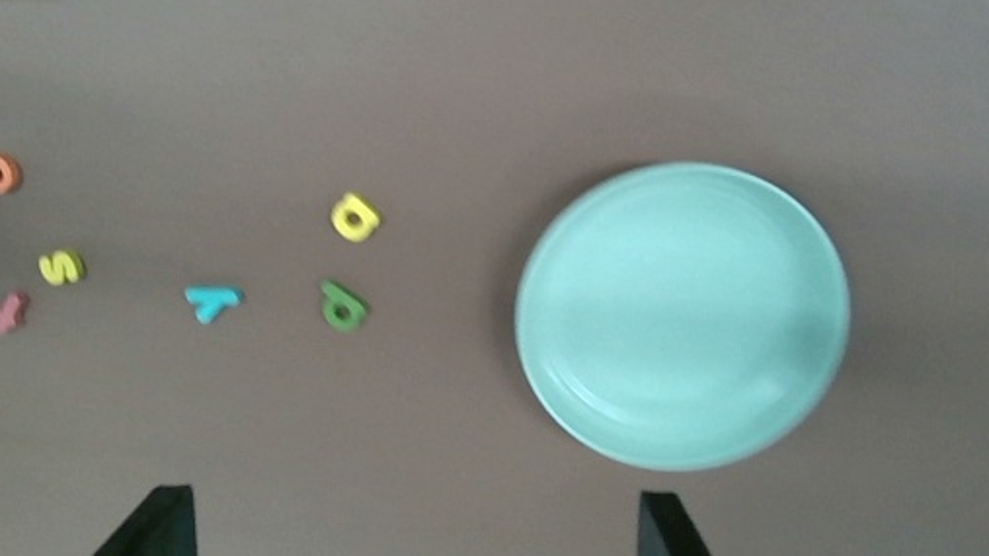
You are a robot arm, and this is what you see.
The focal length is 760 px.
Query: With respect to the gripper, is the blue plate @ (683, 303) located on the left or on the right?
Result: right
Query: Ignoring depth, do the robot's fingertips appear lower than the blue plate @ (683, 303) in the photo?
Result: yes
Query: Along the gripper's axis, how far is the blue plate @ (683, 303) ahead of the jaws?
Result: approximately 12.3 in
